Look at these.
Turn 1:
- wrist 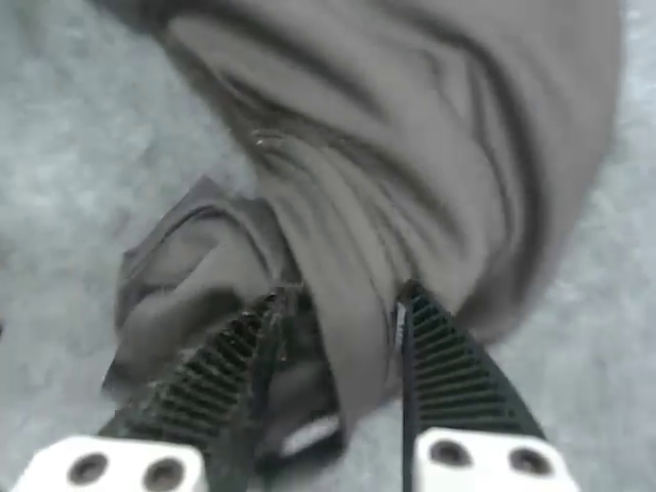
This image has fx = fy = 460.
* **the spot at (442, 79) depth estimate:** 149 mm
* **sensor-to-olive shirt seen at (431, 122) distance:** 145 mm
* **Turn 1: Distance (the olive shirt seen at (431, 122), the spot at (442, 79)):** 15 mm
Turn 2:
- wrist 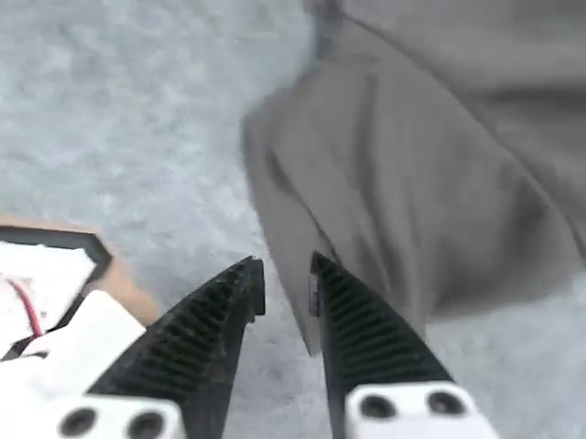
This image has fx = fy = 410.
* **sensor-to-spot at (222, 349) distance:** 94 mm
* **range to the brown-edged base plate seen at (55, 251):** 163 mm
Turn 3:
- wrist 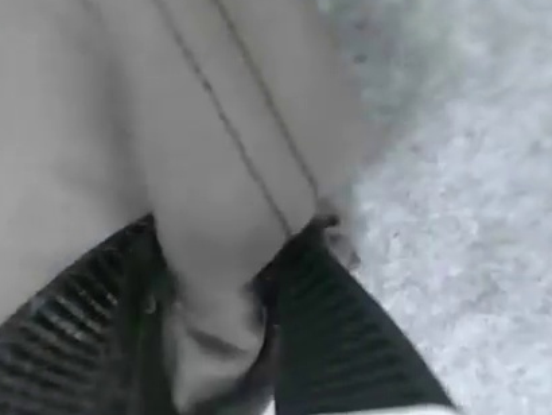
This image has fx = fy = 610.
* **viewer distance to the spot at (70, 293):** 103 mm
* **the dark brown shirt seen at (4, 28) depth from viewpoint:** 98 mm
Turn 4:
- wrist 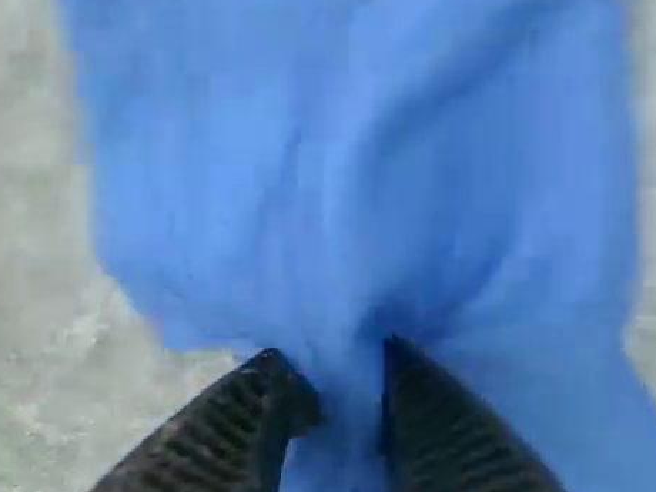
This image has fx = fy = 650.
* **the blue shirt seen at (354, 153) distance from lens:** 114 mm
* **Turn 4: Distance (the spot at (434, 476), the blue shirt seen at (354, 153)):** 55 mm
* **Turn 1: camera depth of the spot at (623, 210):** 160 mm
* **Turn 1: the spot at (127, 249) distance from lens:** 163 mm
